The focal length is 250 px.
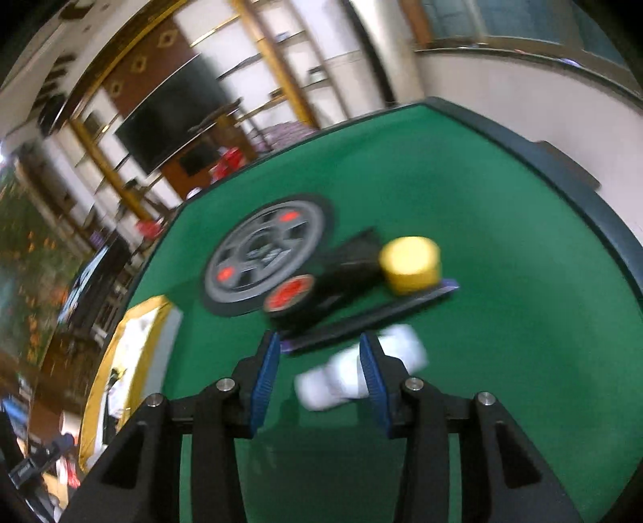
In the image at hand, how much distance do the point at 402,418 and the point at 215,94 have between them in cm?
231.1

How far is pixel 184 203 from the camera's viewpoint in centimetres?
76.4

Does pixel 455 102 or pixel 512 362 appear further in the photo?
pixel 455 102

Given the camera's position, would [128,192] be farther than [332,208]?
Yes

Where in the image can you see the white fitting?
(357, 369)

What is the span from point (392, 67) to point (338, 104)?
648mm

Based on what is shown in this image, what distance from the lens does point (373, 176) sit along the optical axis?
1.138ft

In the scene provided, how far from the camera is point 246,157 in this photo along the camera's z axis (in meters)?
1.451

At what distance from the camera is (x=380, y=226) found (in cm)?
26.8

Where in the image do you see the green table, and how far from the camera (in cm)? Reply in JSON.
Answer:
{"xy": [502, 322], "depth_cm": 14.5}

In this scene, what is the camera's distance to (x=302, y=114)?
1809 mm

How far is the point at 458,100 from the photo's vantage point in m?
1.118

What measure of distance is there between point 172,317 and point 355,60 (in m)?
2.246

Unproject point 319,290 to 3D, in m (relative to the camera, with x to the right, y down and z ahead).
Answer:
(-0.001, 0.017, 0.207)

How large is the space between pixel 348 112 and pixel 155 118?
179.3 cm

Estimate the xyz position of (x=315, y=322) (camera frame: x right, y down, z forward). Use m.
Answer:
(-0.004, 0.045, 0.211)

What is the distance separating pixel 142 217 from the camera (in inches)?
91.94

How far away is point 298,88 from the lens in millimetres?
1640

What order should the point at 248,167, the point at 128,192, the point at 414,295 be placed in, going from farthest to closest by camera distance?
the point at 128,192, the point at 248,167, the point at 414,295
